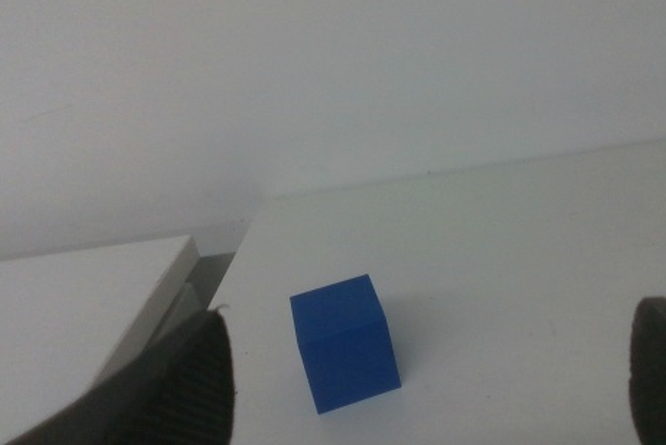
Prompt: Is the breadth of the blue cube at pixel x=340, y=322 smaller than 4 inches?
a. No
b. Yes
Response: b.

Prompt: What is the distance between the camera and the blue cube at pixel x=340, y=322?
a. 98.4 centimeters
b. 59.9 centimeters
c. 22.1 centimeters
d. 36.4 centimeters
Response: d.

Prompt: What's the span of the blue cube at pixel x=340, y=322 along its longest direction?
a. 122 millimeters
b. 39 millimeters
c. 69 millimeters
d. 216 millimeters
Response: c.

